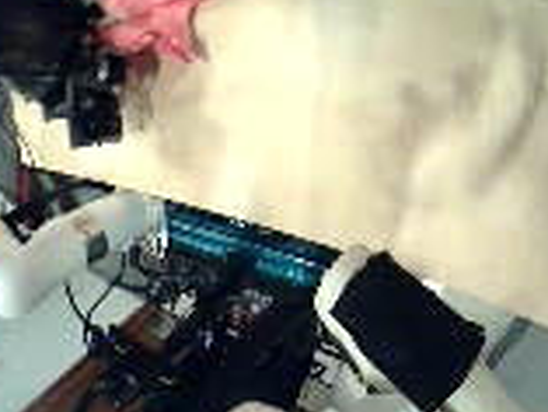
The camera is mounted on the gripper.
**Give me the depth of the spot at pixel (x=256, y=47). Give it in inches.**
It's about 10.6 in away.

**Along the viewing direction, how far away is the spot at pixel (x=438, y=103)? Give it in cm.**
It's roughly 23.3 cm from the lens.

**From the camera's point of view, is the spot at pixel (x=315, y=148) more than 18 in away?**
no

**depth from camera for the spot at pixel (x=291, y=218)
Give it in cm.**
About 32.7 cm.

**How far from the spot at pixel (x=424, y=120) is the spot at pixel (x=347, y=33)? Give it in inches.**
It's about 4.3 in.

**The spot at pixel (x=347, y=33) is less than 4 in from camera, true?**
no

